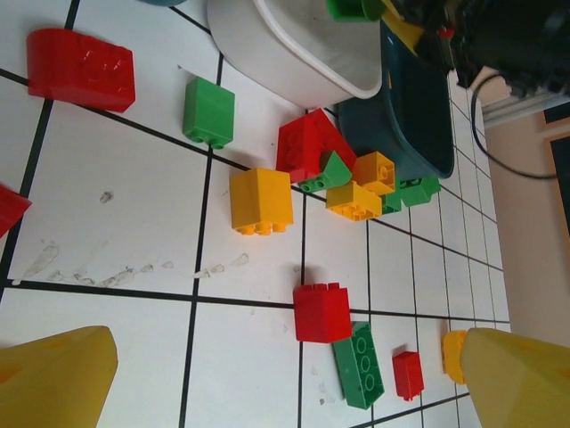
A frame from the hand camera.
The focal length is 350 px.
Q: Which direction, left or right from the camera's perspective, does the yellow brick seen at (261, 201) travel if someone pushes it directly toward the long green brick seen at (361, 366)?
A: Right
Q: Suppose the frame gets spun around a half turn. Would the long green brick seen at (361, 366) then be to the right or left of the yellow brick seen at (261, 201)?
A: Left
